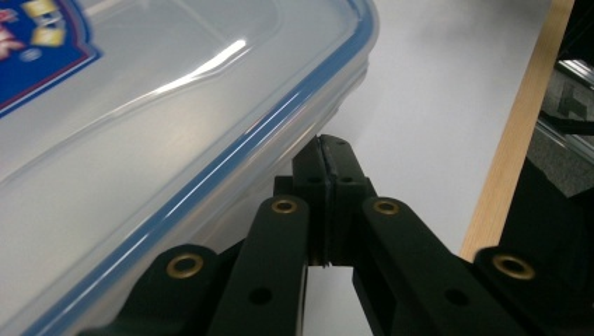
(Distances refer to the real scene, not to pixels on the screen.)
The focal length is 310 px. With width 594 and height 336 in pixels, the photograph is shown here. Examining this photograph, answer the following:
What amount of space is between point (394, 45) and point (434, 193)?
0.100 m

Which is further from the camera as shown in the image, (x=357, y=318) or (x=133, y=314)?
(x=357, y=318)

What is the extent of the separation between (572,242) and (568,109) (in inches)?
47.90

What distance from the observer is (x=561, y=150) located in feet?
3.489

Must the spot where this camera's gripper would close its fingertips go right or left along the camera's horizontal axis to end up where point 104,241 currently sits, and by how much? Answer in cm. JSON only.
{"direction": "left", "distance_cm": 7.7}

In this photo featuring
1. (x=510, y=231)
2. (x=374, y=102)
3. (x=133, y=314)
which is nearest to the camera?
(x=133, y=314)

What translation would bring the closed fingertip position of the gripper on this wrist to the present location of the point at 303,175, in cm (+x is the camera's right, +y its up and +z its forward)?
(-0.8, 0.0, -2.1)

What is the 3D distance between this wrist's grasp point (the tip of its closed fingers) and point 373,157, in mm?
56

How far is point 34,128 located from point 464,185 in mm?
204

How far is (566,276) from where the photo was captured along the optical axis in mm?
258

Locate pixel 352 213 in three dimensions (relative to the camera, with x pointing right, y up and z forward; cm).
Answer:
(1.5, -1.3, 8.5)

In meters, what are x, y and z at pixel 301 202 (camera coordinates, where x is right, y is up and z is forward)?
(0.001, -0.009, 0.080)

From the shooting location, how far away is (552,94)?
116.7cm

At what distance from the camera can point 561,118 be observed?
1116 millimetres

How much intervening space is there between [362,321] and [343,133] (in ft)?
0.295

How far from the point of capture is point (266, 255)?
0.203 ft

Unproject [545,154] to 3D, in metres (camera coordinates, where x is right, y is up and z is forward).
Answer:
(0.856, 0.047, 1.039)

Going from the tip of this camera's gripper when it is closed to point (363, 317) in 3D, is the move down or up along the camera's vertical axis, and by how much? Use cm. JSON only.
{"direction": "down", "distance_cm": 6.1}

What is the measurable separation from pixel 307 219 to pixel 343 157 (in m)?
0.033

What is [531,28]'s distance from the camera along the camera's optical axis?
243 mm

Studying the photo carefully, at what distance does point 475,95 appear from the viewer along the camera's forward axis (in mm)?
197

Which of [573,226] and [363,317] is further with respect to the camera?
[573,226]

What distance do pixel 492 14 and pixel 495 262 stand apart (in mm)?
251

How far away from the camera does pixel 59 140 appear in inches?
4.74

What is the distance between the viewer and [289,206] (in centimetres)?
8.0

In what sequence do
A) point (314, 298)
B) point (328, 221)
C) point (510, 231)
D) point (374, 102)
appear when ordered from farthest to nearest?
point (510, 231), point (374, 102), point (314, 298), point (328, 221)
